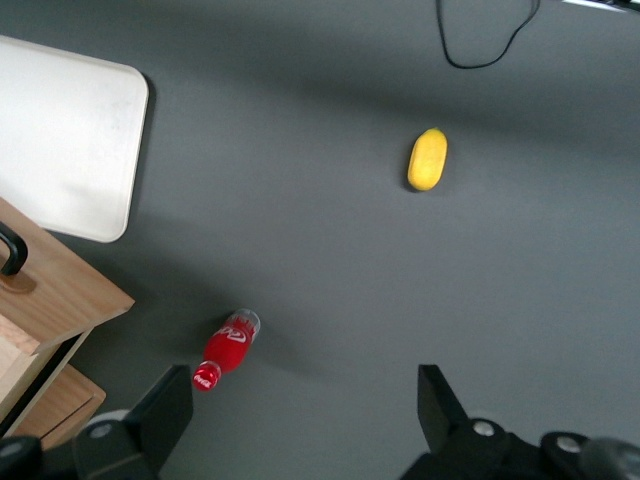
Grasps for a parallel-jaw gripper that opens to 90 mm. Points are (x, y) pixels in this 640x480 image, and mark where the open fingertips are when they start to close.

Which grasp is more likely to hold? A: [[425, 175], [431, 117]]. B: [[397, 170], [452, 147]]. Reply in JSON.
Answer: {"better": "B", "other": "finger_hits_object"}

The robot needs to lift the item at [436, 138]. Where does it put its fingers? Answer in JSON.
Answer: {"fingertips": [[403, 154], [446, 166]]}

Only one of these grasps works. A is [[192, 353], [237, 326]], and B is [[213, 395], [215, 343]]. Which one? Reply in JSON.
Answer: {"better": "B", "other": "misses"}

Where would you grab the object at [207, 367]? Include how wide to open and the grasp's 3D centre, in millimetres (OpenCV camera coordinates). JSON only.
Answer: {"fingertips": [[189, 369], [239, 378]], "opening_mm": 62, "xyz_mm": [-134, 163, 467]}

